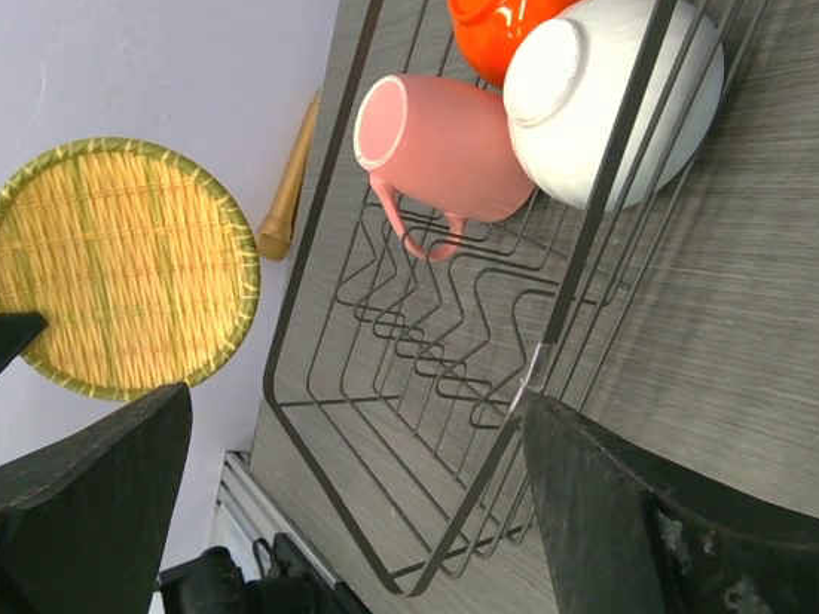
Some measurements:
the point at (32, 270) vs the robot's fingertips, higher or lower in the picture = higher
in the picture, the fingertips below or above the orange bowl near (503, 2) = below
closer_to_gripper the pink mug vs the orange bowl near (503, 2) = pink mug
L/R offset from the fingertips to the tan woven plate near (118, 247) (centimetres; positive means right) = -16.1
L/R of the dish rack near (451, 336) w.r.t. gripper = right
